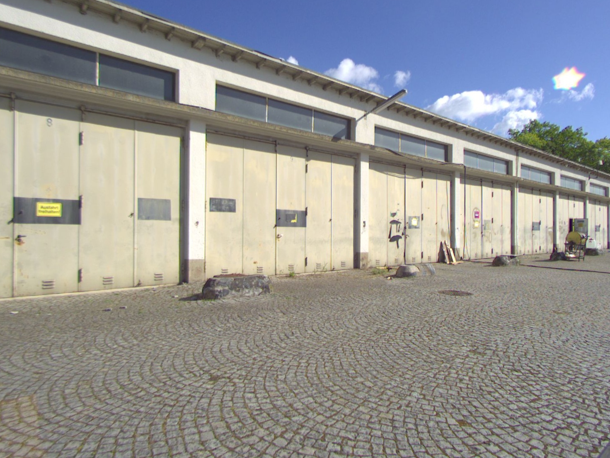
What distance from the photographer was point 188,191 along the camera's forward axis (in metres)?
9.60

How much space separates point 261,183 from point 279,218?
107 centimetres

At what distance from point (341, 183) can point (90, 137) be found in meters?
7.32

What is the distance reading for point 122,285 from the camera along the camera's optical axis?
28.7 ft

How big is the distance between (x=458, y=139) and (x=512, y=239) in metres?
7.05

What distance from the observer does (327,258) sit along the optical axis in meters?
12.7

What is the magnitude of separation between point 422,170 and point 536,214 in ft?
37.2

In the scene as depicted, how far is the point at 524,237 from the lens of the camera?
2218 centimetres

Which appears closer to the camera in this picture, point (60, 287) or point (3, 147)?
point (3, 147)

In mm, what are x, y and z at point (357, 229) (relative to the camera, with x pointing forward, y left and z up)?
(13595, -1717, -20)

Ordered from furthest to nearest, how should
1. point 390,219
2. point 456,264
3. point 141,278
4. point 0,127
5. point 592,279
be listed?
point 456,264
point 390,219
point 592,279
point 141,278
point 0,127

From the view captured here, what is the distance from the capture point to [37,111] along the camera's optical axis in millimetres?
7721

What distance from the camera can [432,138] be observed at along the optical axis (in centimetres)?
1648

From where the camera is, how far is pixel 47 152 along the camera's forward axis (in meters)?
7.84

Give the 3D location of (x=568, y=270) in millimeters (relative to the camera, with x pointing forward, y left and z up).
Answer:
(13930, -8890, -1347)

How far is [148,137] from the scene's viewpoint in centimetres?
911

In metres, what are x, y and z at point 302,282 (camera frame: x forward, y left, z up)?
(10.13, 0.07, -1.26)

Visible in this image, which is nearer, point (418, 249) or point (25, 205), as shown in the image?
point (25, 205)

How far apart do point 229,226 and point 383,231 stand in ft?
20.0

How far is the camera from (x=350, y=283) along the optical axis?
9.97 m

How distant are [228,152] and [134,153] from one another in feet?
7.62

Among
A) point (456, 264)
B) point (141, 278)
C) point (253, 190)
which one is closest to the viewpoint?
point (141, 278)

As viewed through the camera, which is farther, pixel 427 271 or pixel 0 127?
pixel 427 271
